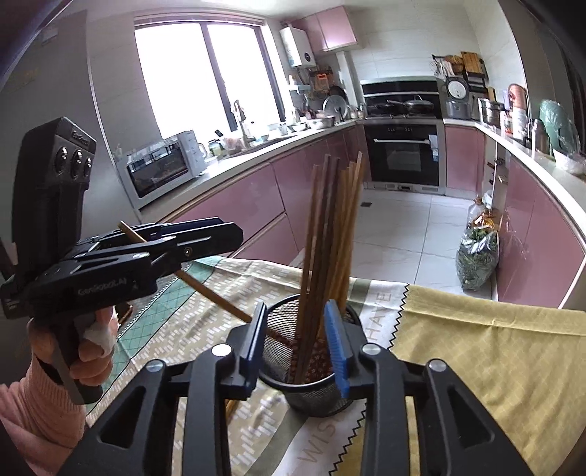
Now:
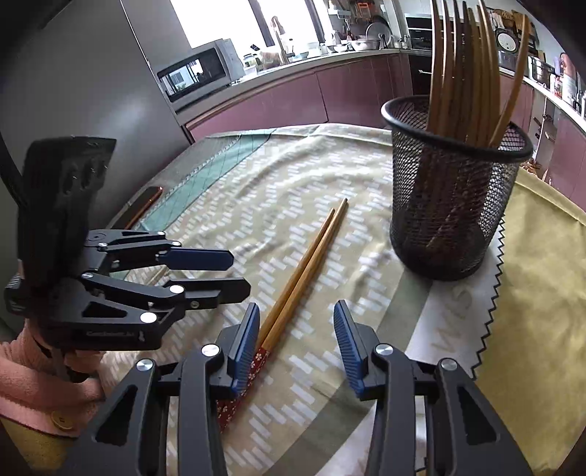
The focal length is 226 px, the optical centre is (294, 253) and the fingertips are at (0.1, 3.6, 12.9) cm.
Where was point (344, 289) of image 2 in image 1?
[249, 419]
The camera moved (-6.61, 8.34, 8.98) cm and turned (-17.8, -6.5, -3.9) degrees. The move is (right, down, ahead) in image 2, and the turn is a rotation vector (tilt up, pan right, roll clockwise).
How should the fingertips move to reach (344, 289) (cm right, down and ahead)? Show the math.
In image 1: (249, 419)
Lens distortion: too large to triangulate
Depth ~ 14.7 cm
Right of the camera = (x - centre x) * depth / focal length = (344 - 294) * 14.7 / 226 = 3.3 cm
Down from the camera = (y - centre y) * depth / focal length = (289 - 253) * 14.7 / 226 = 2.3 cm
Offset = (right, down, depth) - fingertips = (3.3, 2.3, 14.7) - (0.1, 3.6, 12.9) = (3.2, -1.3, 1.8) cm
Would the fingertips close on that exact spot? no
